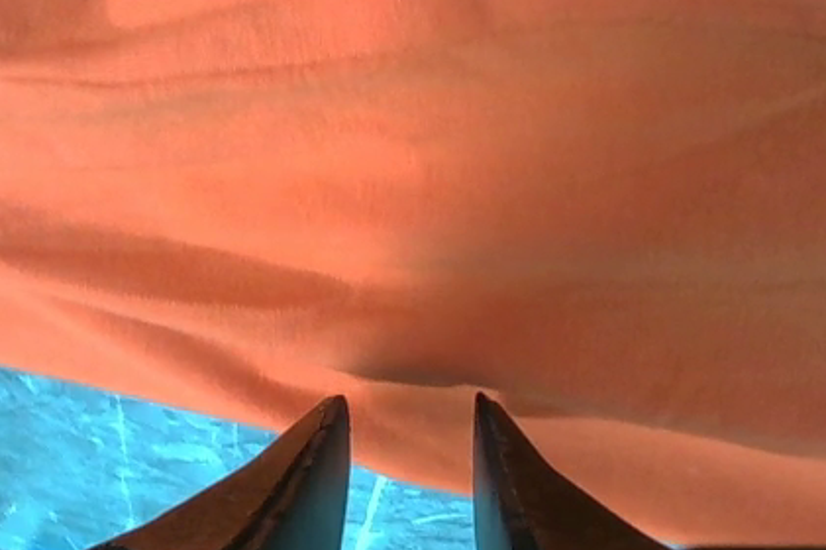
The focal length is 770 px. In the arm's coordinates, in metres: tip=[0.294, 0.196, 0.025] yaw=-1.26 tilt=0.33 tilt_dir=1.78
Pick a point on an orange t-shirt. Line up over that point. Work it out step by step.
Orange t-shirt: pixel (652, 148)
Spot straight below the gripper: (417, 392)
Offset right in the image ~ 0.033 m
Offset up in the image ~ 0.063 m
Image right, in the arm's axes = (cos(yaw), sin(yaw)) = (cos(-1.26), sin(-1.26)) = (0.306, -0.952)
Image up, in the arm's axes = (-sin(yaw), cos(yaw)) = (0.952, 0.306)
Move = offset right * image right + offset up * image up = 0.033 * (0.306, -0.952) + 0.063 * (0.952, 0.306) = (0.070, -0.012) m
Target = tip + move = (0.294, 0.196) + (0.070, -0.012) = (0.364, 0.184) m
Distance to move = sqrt(0.070**2 + (-0.012)**2) = 0.071 m
Lined up already (within 0.02 m)? 0.071 >= 0.02, so no
